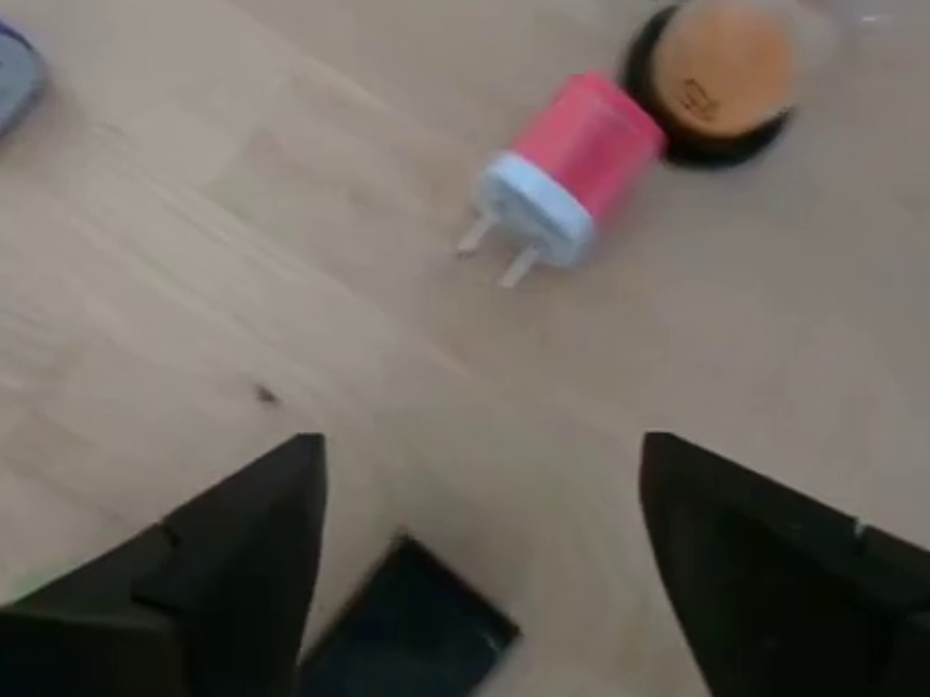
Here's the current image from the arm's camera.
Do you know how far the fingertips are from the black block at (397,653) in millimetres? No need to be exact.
84 millimetres.

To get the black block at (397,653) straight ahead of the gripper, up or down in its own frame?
Down.

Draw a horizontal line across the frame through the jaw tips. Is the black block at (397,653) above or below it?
Below.

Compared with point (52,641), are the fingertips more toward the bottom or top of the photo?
Top.

